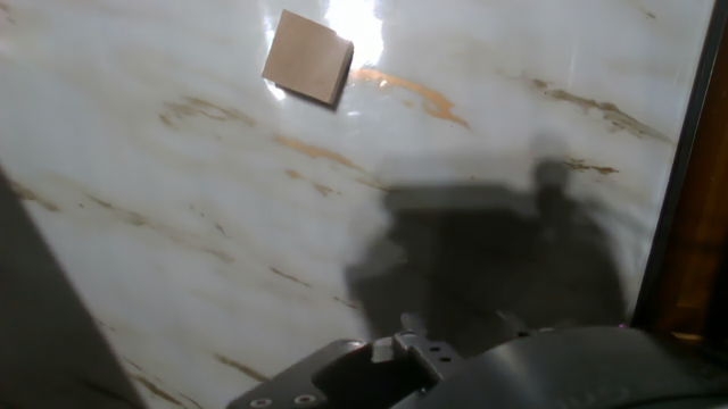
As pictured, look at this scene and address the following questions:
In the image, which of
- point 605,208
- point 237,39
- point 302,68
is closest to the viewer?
point 302,68

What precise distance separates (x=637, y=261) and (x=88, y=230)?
0.458 m

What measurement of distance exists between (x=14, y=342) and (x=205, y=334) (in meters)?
0.166

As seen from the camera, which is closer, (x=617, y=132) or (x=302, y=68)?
(x=302, y=68)

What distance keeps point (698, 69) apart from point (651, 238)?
0.138 meters

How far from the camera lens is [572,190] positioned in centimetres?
42.2

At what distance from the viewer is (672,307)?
0.422 meters

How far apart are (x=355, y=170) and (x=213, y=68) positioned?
0.136 metres

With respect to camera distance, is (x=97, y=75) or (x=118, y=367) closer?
(x=97, y=75)

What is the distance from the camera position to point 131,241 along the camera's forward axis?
42.7 centimetres

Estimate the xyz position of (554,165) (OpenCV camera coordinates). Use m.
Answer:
(0.148, -0.033, 0.417)

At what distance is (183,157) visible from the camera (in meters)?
0.414

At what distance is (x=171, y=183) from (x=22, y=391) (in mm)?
237

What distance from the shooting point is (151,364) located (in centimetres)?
44.9

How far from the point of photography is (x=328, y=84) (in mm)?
357

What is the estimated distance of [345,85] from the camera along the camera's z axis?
404mm

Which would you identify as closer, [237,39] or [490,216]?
[237,39]

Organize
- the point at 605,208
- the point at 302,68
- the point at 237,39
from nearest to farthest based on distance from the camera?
the point at 302,68
the point at 237,39
the point at 605,208

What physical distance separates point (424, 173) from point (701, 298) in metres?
0.241

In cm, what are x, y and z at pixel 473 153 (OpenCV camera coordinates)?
(8.3, -4.3, 41.5)

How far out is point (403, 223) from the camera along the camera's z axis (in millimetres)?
426

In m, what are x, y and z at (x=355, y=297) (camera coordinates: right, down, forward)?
(-0.014, 0.077, 0.438)

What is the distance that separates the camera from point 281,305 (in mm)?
439
